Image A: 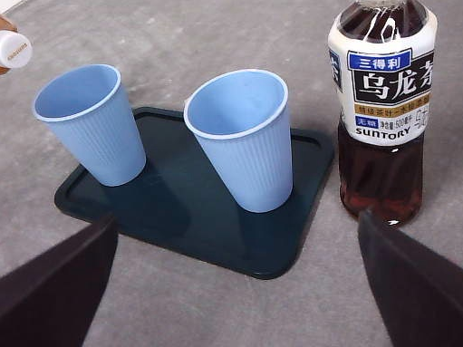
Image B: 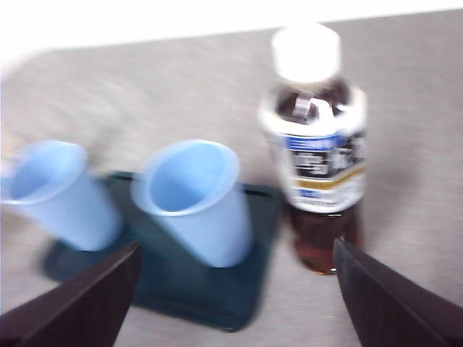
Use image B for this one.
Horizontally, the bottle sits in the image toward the right.
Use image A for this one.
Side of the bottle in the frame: right.
